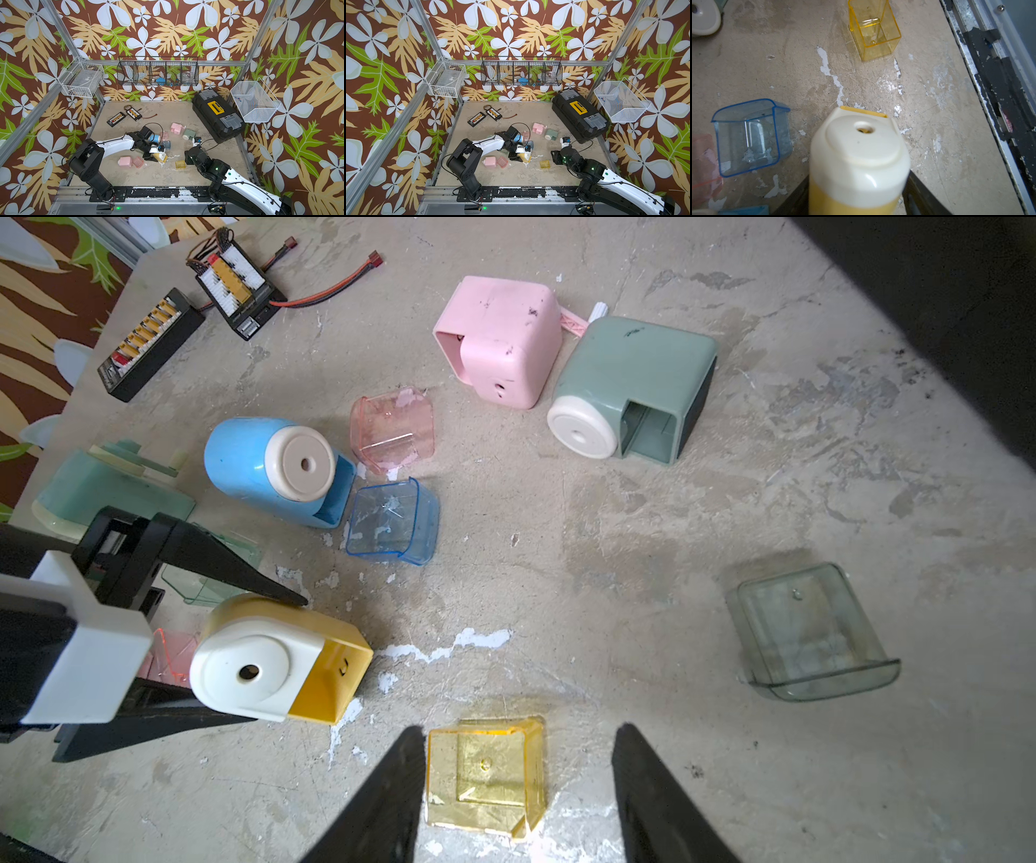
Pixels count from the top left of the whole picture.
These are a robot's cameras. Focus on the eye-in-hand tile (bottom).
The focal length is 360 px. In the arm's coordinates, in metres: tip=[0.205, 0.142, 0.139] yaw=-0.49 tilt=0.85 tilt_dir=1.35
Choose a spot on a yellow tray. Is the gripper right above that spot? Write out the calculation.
Yellow tray: at (486, 775)
Where the gripper would land: (581, 709)
Offset right in the image ≈ -0.059 m
Offset up in the image ≈ -0.036 m
Image right, in the arm's axes = (cos(yaw), sin(yaw)) = (cos(-0.49), sin(-0.49)) = (0.882, -0.471)
Image up, in the arm's axes = (-sin(yaw), cos(yaw)) = (0.471, 0.882)
Move = offset right × image right + offset up × image up = -0.059 × (0.882, -0.471) + (-0.036) × (0.471, 0.882) = (-0.069, -0.004) m
Target = tip + move = (0.205, 0.142) + (-0.069, -0.004) = (0.136, 0.138) m
Length of the move = √((-0.069)² + (-0.004)²) = 0.069 m
Lined up (within 0.02 m)? 0.069 ≥ 0.02, so no
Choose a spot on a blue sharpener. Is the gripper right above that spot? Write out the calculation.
Blue sharpener: at (252, 469)
Where the gripper would land: (581, 709)
Offset right in the image ≈ -0.196 m
Offset up in the image ≈ 0.134 m
Image right, in the arm's axes = (cos(yaw), sin(yaw)) = (cos(-0.49), sin(-0.49)) = (0.882, -0.471)
Image up, in the arm's axes = (-sin(yaw), cos(yaw)) = (0.471, 0.882)
Move = offset right × image right + offset up × image up = -0.196 × (0.882, -0.471) + 0.134 × (0.471, 0.882) = (-0.110, 0.211) m
Target = tip + move = (0.205, 0.142) + (-0.110, 0.211) = (0.095, 0.353) m
Length of the move = √((-0.110)² + 0.211²) = 0.238 m
Lined up (within 0.02 m)? 0.238 ≥ 0.02, so no
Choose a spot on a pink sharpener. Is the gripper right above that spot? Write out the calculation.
Pink sharpener: at (498, 340)
Where the gripper would land: (581, 709)
Offset right in the image ≈ -0.036 m
Offset up in the image ≈ 0.213 m
Image right, in the arm's axes = (cos(yaw), sin(yaw)) = (cos(-0.49), sin(-0.49)) = (0.882, -0.471)
Image up, in the arm's axes = (-sin(yaw), cos(yaw)) = (0.471, 0.882)
Move = offset right × image right + offset up × image up = -0.036 × (0.882, -0.471) + 0.213 × (0.471, 0.882) = (0.069, 0.205) m
Target = tip + move = (0.205, 0.142) + (0.069, 0.205) = (0.274, 0.347) m
Length of the move = √(0.069² + 0.205²) = 0.216 m
Lined up (within 0.02 m)? 0.216 ≥ 0.02, so no
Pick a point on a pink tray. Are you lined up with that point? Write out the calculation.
Pink tray: at (392, 432)
Where the gripper would land: (581, 709)
Offset right in the image ≈ -0.155 m
Offset up in the image ≈ 0.205 m
Image right, in the arm's axes = (cos(yaw), sin(yaw)) = (cos(-0.49), sin(-0.49)) = (0.882, -0.471)
Image up, in the arm's axes = (-sin(yaw), cos(yaw)) = (0.471, 0.882)
Move = offset right × image right + offset up × image up = -0.155 × (0.882, -0.471) + 0.205 × (0.471, 0.882) = (-0.040, 0.254) m
Target = tip + move = (0.205, 0.142) + (-0.040, 0.254) = (0.165, 0.396) m
Length of the move = √((-0.040)² + 0.254²) = 0.257 m
Lined up (within 0.02 m)? 0.257 ≥ 0.02, so no
